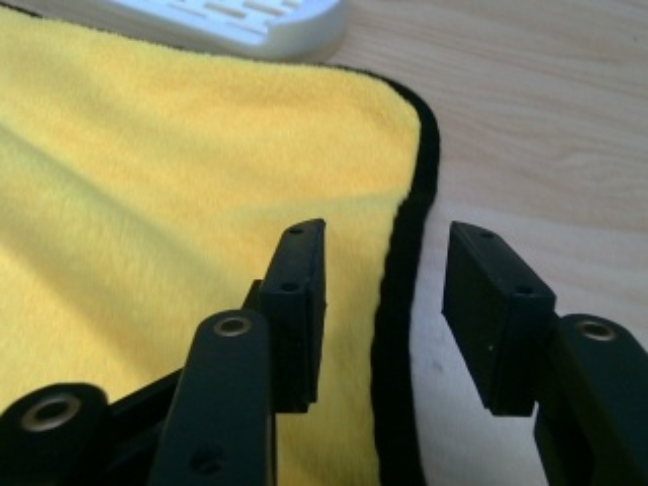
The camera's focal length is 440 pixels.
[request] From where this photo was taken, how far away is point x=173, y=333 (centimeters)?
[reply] 14.0 cm
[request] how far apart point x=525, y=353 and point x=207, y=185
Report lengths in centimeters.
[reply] 13.1 cm
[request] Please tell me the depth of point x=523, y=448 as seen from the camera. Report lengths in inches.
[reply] 4.8 in
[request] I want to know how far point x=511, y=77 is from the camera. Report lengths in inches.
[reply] 7.9 in
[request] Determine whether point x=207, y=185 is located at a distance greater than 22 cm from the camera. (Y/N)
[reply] N
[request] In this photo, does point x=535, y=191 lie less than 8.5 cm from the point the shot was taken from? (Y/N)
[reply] N
